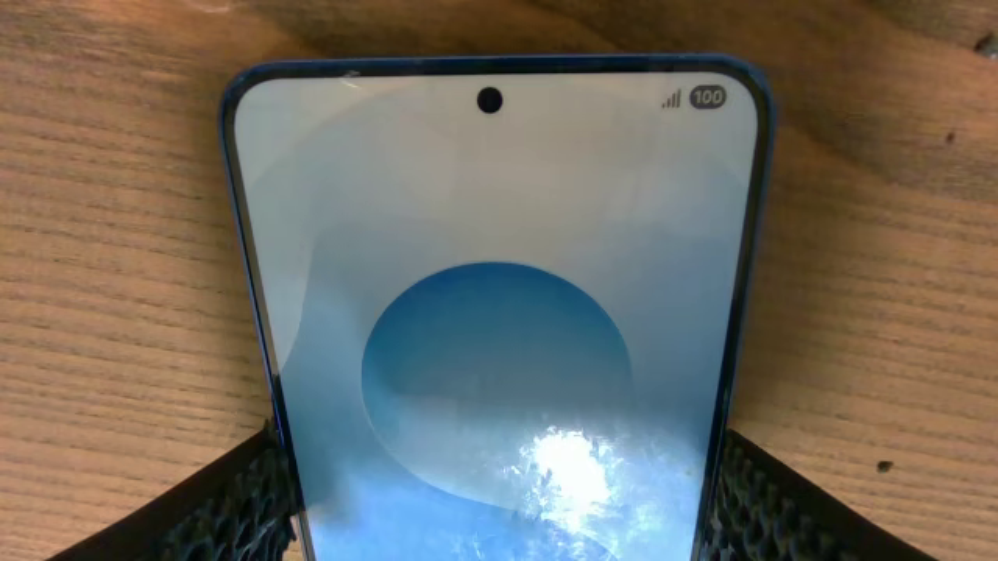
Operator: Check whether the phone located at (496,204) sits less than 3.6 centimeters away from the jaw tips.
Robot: no
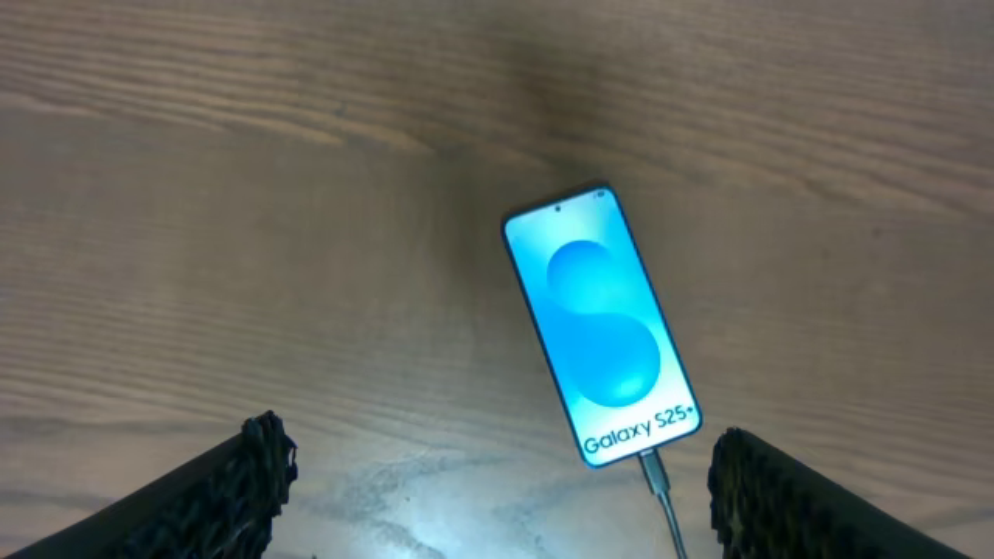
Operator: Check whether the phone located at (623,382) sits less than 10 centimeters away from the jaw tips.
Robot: no
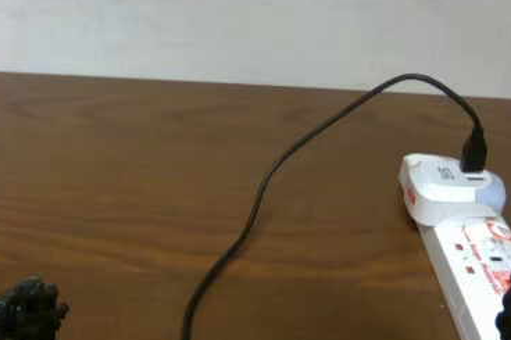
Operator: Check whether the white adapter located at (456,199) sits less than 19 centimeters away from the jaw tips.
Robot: no
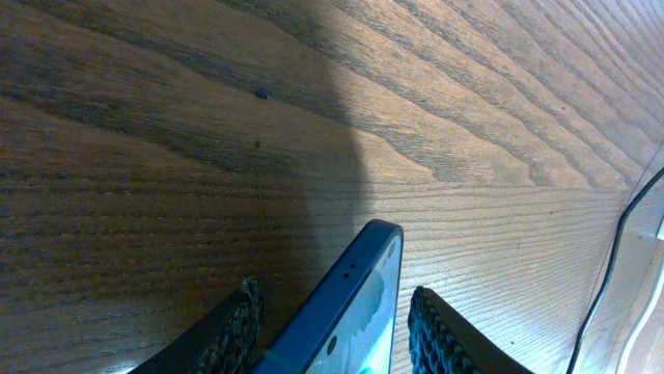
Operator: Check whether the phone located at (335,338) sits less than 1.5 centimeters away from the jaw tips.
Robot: no
